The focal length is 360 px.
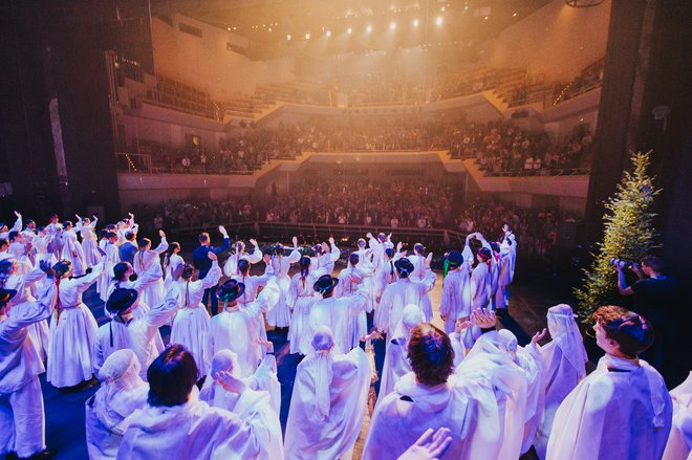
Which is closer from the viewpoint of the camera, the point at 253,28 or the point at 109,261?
the point at 109,261

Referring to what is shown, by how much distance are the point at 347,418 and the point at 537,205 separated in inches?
704

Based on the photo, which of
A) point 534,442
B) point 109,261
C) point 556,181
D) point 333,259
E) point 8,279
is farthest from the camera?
point 556,181

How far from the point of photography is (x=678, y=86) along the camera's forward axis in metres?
7.70

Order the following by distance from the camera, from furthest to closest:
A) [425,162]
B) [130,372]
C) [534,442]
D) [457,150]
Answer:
1. [425,162]
2. [457,150]
3. [534,442]
4. [130,372]

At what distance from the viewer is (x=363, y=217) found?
61.1 feet

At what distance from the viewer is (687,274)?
6.78 metres

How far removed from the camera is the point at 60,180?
15.5 metres

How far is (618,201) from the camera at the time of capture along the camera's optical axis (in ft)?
20.8

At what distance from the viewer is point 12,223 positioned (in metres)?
14.1

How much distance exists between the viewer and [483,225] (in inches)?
612

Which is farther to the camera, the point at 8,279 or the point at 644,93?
the point at 644,93

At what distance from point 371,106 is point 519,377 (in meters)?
22.5

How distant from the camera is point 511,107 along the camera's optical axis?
17.5m

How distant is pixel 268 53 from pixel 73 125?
13.8 meters

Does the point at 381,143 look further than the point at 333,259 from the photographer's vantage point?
Yes

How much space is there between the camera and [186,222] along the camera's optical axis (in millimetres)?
18141

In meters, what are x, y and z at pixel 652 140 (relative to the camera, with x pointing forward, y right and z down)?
(8.08, 6.96, -2.02)

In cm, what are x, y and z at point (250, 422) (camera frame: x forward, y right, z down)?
(216, -58, 117)

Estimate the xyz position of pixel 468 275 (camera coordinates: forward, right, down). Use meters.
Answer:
(6.39, 2.19, 0.81)

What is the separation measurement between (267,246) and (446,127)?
1369 cm

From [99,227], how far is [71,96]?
569cm

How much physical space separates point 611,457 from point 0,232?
44.0 feet
